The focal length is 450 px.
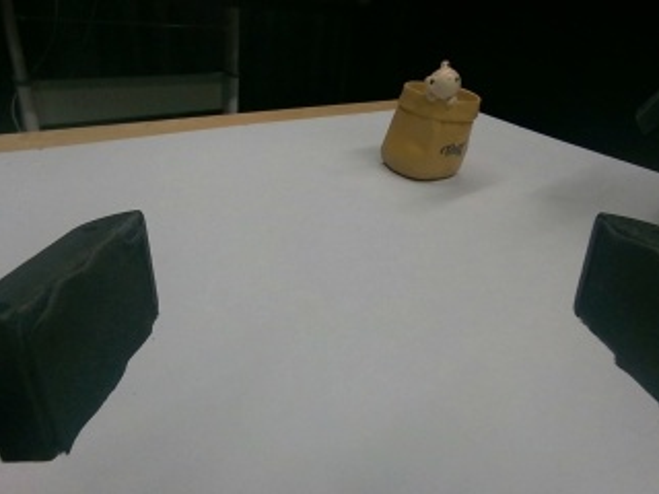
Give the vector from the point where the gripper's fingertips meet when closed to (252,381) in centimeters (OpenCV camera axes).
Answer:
(-4.1, 6.5, 9.2)

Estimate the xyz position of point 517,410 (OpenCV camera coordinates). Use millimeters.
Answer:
(87, 76, 205)

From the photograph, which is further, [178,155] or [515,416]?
[178,155]

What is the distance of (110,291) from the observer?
0.07m

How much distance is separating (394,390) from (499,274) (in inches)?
5.54

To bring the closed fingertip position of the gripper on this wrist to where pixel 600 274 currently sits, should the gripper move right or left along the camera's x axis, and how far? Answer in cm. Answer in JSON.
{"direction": "right", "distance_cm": 4.5}

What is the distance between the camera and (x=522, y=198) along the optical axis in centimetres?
43.3

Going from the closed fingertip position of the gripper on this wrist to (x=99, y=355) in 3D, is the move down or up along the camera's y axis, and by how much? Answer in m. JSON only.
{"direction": "down", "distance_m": 0.022}

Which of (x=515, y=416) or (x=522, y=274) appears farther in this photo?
(x=522, y=274)

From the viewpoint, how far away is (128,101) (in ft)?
5.62

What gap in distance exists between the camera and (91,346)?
7.0 centimetres

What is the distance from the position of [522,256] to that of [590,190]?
0.21 m

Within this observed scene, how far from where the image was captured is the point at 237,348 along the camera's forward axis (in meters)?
0.22

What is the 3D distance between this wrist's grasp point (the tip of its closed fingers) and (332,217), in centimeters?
23.9

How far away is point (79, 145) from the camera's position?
1.309 ft

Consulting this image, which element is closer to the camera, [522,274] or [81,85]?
[522,274]

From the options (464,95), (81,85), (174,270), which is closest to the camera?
(174,270)

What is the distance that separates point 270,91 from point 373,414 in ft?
7.59

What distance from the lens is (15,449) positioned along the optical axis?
0.202 feet

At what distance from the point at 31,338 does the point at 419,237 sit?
0.30 meters

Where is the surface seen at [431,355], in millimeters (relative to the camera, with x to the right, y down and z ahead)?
(53, 56, 229)

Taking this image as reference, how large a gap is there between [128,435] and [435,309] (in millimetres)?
171

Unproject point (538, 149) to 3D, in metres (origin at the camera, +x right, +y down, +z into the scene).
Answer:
(0.279, -0.130, 0.590)

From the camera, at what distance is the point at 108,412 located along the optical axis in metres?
0.18

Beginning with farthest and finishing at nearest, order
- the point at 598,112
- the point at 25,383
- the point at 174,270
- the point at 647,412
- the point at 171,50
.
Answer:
1. the point at 171,50
2. the point at 598,112
3. the point at 174,270
4. the point at 647,412
5. the point at 25,383

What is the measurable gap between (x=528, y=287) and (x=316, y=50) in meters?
2.38

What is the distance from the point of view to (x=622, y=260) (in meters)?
0.08
